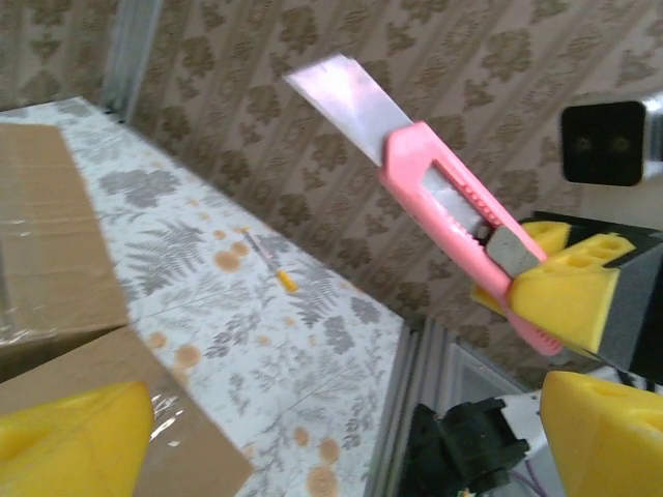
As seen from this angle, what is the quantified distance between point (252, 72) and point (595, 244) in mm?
637

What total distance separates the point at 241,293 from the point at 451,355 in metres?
0.398

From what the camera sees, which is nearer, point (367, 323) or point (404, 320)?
point (367, 323)

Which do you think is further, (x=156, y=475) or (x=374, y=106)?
(x=156, y=475)

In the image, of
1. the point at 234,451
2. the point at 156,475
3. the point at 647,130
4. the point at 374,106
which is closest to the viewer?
the point at 374,106

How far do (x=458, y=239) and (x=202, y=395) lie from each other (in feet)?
1.306

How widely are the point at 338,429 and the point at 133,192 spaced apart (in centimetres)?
45.7

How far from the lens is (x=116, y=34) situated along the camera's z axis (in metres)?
0.688

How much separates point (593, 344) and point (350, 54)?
0.578 m

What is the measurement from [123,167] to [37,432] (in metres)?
0.660

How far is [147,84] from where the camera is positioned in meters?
0.756

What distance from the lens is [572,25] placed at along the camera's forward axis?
0.519 metres

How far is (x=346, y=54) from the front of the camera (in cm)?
61.9

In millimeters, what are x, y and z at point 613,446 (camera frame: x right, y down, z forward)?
(48, 34, 69)

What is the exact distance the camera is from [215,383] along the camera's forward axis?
469mm

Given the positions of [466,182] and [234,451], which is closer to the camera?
[466,182]

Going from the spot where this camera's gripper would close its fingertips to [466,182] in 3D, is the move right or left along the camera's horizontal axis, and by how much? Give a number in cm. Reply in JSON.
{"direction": "right", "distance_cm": 4.4}

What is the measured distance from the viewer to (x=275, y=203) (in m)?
0.783

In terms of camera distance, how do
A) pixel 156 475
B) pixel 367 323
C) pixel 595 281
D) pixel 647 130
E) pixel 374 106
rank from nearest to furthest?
pixel 374 106 → pixel 595 281 → pixel 647 130 → pixel 156 475 → pixel 367 323

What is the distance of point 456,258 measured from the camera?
0.151 metres

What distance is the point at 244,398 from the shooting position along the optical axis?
18.68 inches

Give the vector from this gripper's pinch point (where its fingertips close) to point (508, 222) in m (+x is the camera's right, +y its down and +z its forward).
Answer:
(0.065, -0.045, 0.062)

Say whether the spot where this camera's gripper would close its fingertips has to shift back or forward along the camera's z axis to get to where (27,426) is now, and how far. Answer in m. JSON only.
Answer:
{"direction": "back", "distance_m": 0.022}

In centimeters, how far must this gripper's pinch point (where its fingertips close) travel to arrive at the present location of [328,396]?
47.3

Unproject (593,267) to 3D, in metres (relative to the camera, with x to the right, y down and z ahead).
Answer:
(0.102, 0.007, 0.158)

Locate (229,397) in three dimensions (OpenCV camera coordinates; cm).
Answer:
(-12.2, 17.1, 46.6)

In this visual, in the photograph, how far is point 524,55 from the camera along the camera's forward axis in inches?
21.61
